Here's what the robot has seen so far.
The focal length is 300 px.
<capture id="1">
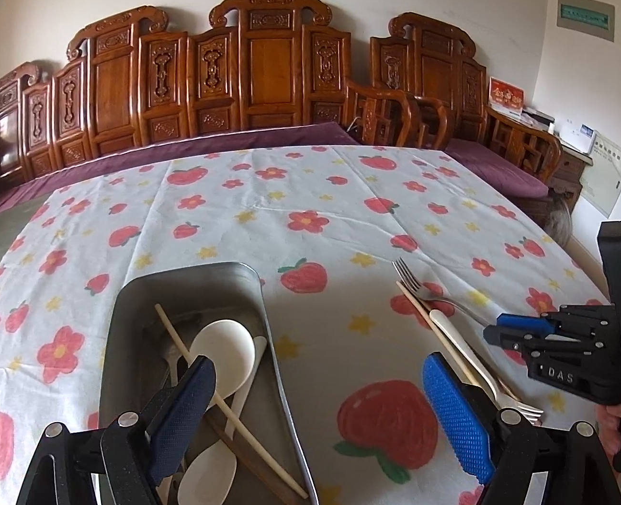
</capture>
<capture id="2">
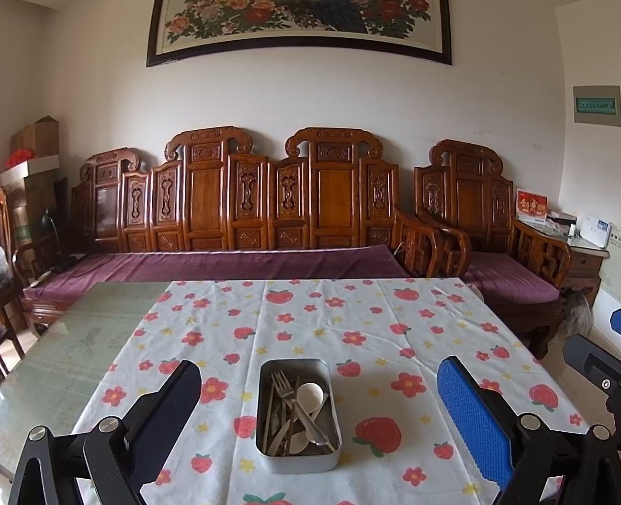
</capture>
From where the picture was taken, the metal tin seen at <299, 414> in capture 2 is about 43 cm away.
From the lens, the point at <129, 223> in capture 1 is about 38 cm away.
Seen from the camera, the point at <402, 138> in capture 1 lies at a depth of 78 cm.
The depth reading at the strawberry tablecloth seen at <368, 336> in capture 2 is 67 cm.
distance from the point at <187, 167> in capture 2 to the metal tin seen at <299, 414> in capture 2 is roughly 148 cm
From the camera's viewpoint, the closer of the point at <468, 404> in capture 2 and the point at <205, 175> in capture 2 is the point at <468, 404> in capture 2.
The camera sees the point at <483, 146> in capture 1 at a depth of 126 cm.
